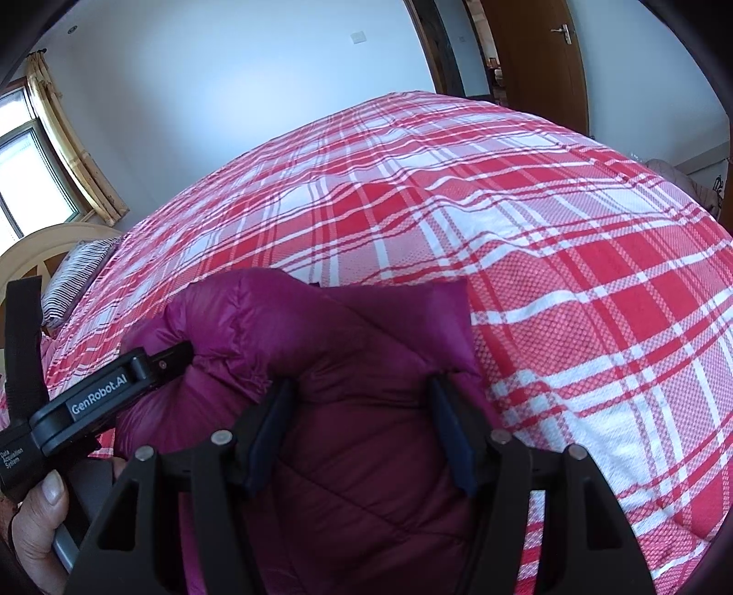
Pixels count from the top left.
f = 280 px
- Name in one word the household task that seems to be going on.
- folding
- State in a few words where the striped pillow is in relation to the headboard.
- next to the headboard
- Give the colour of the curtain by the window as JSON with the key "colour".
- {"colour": "yellow"}
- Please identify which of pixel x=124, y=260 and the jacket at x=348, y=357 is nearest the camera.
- The jacket at x=348, y=357 is nearer the lens.
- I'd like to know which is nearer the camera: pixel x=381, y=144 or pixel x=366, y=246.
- I'd say pixel x=366, y=246.
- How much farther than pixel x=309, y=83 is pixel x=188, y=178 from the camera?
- 290 millimetres more distance.
